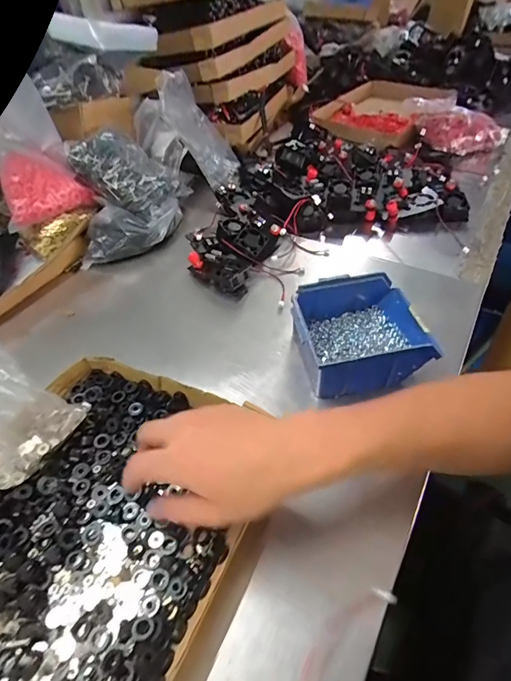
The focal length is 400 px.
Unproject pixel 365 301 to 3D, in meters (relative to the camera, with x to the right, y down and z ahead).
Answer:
(0.137, -0.049, 0.496)

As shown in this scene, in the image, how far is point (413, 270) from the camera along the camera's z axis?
1.898ft

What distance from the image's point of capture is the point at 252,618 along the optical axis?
307mm

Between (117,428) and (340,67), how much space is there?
116.1 centimetres

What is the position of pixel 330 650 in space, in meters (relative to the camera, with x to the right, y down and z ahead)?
(0.055, 0.227, 0.293)

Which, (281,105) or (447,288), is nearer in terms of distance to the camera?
(447,288)

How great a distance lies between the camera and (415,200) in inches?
26.20

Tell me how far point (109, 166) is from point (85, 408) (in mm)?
396

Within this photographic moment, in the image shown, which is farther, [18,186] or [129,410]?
[18,186]

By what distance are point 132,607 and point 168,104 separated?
0.691m

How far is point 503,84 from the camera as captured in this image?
984 mm

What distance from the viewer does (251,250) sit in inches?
23.18

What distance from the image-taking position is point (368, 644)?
0.292m

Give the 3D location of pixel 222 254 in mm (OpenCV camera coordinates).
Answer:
(-48, -127, 592)

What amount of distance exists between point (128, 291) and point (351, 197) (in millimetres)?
404

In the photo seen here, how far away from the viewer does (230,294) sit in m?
0.572

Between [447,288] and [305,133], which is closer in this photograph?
[447,288]

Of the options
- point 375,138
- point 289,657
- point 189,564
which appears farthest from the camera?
point 375,138

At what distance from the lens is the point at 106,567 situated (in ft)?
1.088

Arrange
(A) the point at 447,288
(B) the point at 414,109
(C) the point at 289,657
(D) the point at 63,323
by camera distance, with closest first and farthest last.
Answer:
(C) the point at 289,657, (A) the point at 447,288, (D) the point at 63,323, (B) the point at 414,109

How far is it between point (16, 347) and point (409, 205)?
0.662 metres

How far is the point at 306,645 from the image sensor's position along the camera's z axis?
296mm

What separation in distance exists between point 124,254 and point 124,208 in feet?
0.242
